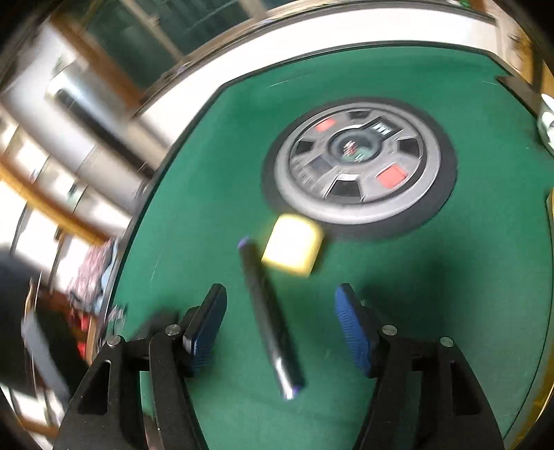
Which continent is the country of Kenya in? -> Kenya is in Africa.
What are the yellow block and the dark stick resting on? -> A green surface
Which is closer to where the photo was taken from, the point at column 293, row 246 or the spot at pixel column 194, row 85? Tell me briefly. -> Should be the point at column 293, row 246.
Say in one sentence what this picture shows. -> A gripper with blue-tipped fingers is held over a green surface with a dark stick, a pale yellow block and a round grey and black disc on it.
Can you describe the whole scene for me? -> A green surface holds a dark marker-like stick, a small pale yellow block and a round grey and black disc with a few red patches. Two dark gripper fingers with blue tips reach in from the bottom of the view. The area beyond the surface is blurry, with metallic and light-coloured shapes on the left.
